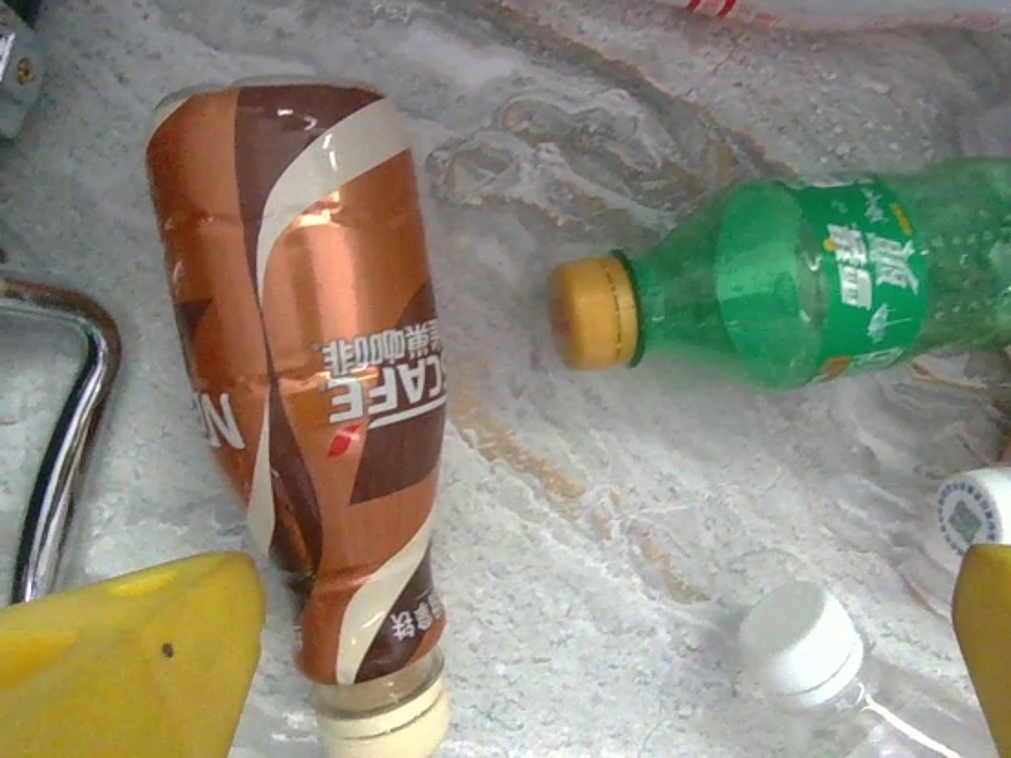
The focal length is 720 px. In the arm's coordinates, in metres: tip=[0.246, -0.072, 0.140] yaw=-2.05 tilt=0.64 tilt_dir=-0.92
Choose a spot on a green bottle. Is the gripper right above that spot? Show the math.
Green bottle: at (825, 273)
Spot straight below the gripper: (476, 490)
Error right in the picture ~ 0.078 m
Error up in the picture ~ 0.058 m
Picture right, in the arm's axes = (cos(yaw), sin(yaw)) = (cos(-2.05), sin(-2.05)) = (-0.461, -0.887)
Picture up, in the arm's axes = (-sin(yaw), cos(yaw)) = (0.887, -0.461)
Move = error right * picture right + error up * picture up = 0.078 * (-0.461, -0.887) + 0.058 * (0.887, -0.461) = (0.015, -0.096) m
New position = tip + move = (0.246, -0.072) + (0.015, -0.096) = (0.261, -0.168) m
Distance to move = sqrt(0.015**2 + (-0.096)**2) = 0.097 m
Lined up (within 0.02 m)? 0.097 >= 0.02, so no
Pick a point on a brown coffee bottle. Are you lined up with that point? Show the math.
Brown coffee bottle: at (312, 411)
Spot straight below the gripper: (476, 490)
Error right in the picture ~ -0.042 m
Error up in the picture ~ 0.023 m
Picture right, in the arm's axes = (cos(yaw), sin(yaw)) = (cos(-2.05), sin(-2.05)) = (-0.461, -0.887)
Picture up, in the arm's axes = (-sin(yaw), cos(yaw)) = (0.887, -0.461)
Move = error right * picture right + error up * picture up = -0.042 * (-0.461, -0.887) + 0.023 * (0.887, -0.461) = (0.040, 0.027) m
New position = tip + move = (0.246, -0.072) + (0.040, 0.027) = (0.286, -0.045) m
Distance to move = sqrt(0.040**2 + 0.027**2) = 0.048 m
Lined up (within 0.02 m)? 0.048 >= 0.02, so no
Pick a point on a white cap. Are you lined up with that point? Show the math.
White cap: at (999, 511)
Spot straight below the gripper: (476, 490)
Error right in the picture ~ 0.148 m
Error up in the picture ~ -0.007 m
Picture right, in the arm's axes = (cos(yaw), sin(yaw)) = (cos(-2.05), sin(-2.05)) = (-0.461, -0.887)
Picture up, in the arm's axes = (-sin(yaw), cos(yaw)) = (0.887, -0.461)
Move = error right * picture right + error up * picture up = 0.148 * (-0.461, -0.887) + (-0.007) * (0.887, -0.461) = (-0.074, -0.128) m
New position = tip + move = (0.246, -0.072) + (-0.074, -0.128) = (0.172, -0.200) m
Distance to move = sqrt((-0.074)**2 + (-0.128)**2) = 0.148 m
Lined up (within 0.02 m)? 0.148 >= 0.02, so no
